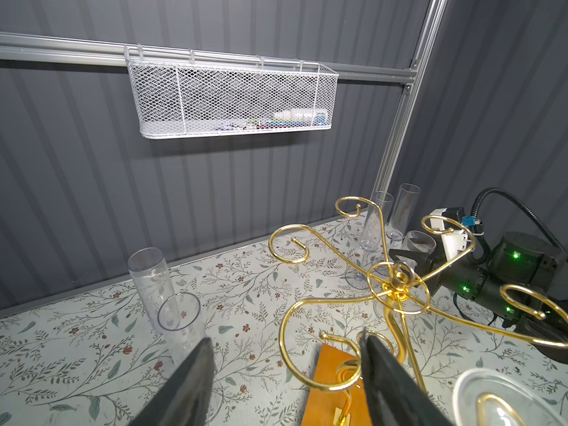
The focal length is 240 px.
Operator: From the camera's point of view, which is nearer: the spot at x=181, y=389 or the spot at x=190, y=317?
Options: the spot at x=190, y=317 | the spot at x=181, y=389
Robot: the spot at x=181, y=389
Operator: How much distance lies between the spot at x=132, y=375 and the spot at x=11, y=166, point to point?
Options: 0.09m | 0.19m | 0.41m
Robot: 0.41m
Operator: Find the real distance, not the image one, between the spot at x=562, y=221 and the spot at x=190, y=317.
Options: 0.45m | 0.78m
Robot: 0.78m
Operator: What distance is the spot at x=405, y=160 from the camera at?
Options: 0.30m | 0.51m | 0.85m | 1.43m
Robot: 0.85m
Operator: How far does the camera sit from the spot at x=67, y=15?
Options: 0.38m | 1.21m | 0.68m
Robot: 0.38m
